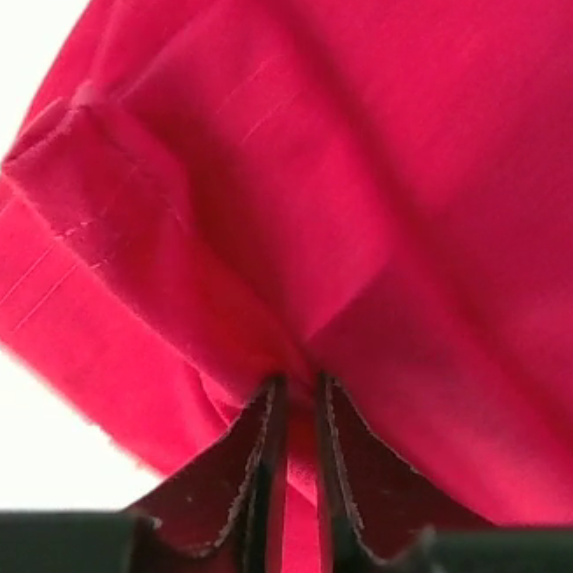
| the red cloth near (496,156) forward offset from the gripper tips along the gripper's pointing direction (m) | 0.020 |
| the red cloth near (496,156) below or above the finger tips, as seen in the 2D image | above |
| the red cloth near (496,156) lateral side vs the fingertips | right |
